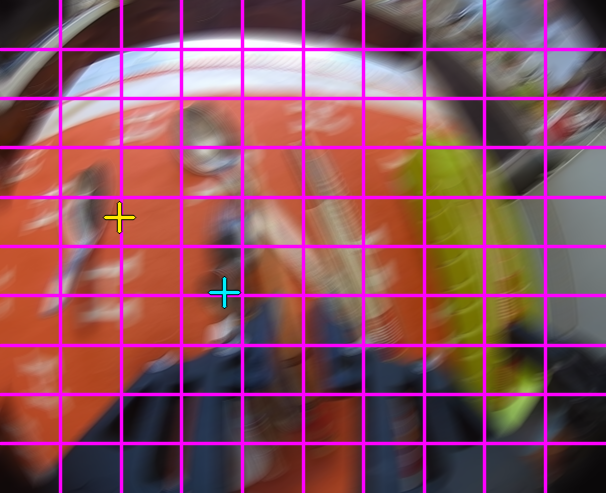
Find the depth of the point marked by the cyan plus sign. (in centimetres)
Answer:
12.5
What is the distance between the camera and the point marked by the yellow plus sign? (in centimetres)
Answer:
13.0
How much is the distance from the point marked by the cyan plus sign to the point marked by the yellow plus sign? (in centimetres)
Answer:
9.6
